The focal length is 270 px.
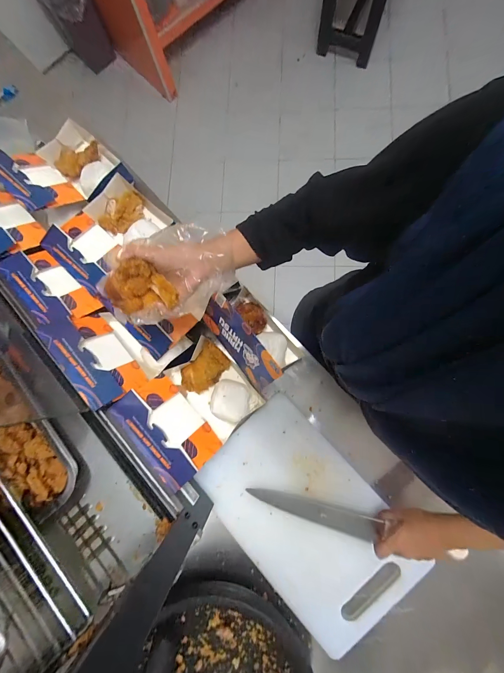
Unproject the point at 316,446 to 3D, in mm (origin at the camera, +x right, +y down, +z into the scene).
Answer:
(122, 209, 516)

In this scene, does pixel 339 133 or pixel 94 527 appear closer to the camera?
pixel 94 527

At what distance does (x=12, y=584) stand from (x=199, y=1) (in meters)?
2.300

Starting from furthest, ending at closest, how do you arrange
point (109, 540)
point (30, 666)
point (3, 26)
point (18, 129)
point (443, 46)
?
point (3, 26) > point (18, 129) > point (443, 46) > point (109, 540) > point (30, 666)

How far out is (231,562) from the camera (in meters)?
0.520

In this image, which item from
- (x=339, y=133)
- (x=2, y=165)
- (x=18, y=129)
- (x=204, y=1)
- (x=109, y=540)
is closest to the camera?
(x=109, y=540)

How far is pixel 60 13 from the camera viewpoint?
1437 mm

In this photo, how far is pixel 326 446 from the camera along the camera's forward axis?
51.7cm

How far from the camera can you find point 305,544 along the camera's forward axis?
1.638 feet

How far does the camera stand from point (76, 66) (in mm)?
1648

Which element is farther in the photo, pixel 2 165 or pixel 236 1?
pixel 236 1

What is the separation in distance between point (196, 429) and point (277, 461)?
0.168 m

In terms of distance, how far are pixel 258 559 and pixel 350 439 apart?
0.280 m

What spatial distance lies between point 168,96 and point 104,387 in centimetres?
196.5

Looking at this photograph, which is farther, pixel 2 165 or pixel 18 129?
pixel 18 129

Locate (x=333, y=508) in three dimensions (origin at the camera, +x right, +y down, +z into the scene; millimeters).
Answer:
(148, 312, 493)

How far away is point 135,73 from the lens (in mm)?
1683

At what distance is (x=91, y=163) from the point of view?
0.604m

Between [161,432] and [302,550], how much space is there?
0.342m

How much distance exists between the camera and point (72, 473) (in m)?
0.392

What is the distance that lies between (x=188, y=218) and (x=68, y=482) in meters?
1.751

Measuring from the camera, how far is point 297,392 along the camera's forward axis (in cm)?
53.8

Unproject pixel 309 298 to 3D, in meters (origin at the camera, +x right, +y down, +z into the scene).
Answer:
(0.175, -0.117, 0.832)
